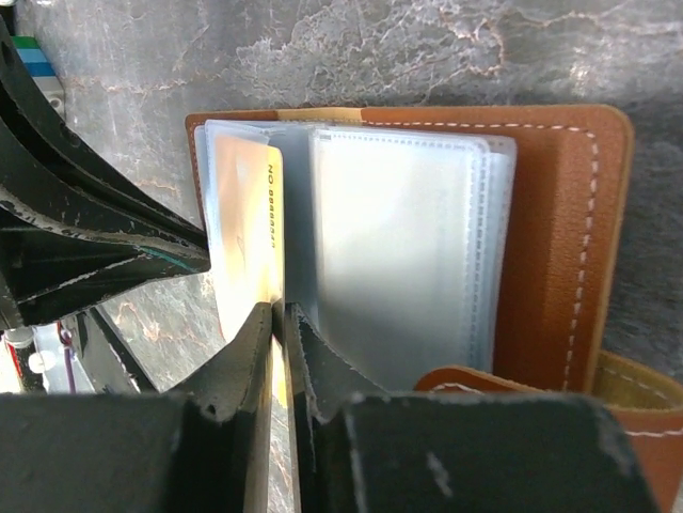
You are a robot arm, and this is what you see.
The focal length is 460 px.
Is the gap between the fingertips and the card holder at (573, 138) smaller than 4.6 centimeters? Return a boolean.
false

